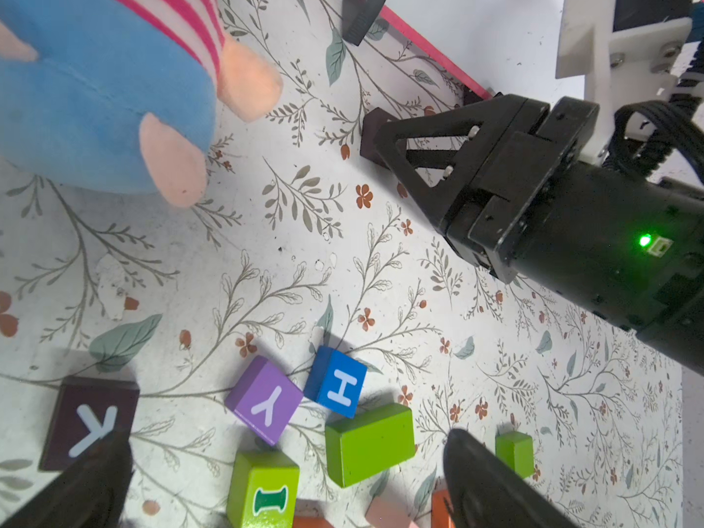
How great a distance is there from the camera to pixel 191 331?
15.1cm

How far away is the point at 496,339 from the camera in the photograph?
31.4cm

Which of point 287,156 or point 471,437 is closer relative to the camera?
point 471,437

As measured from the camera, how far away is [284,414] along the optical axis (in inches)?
6.53

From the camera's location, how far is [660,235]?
0.14m

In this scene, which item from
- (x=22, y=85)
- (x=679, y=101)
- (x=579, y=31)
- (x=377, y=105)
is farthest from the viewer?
(x=377, y=105)

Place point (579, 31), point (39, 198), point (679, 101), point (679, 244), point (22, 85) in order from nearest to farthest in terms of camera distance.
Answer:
1. point (22, 85)
2. point (39, 198)
3. point (679, 244)
4. point (679, 101)
5. point (579, 31)

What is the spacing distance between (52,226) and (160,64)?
0.267 feet

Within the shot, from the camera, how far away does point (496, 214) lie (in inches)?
5.90

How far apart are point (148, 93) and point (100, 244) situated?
7.4 centimetres

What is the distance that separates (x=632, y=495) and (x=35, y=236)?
61.5cm

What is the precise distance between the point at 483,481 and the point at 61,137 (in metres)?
0.14

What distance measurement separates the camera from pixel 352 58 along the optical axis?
233 millimetres

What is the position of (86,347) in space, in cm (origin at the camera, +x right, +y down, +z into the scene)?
(-11.1, 3.3, 12.2)

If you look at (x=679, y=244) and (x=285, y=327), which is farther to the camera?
(x=285, y=327)

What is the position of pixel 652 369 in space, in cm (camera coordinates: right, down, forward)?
(39.9, 13.3, 52.8)

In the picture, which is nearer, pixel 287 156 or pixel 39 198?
pixel 39 198

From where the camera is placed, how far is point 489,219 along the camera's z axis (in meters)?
0.15

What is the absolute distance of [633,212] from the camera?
0.14 meters

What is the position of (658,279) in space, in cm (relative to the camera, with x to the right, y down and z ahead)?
(10.5, 0.5, 13.6)

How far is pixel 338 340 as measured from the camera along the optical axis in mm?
209

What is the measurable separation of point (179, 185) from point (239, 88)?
0.06 metres

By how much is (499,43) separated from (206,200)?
0.818 ft
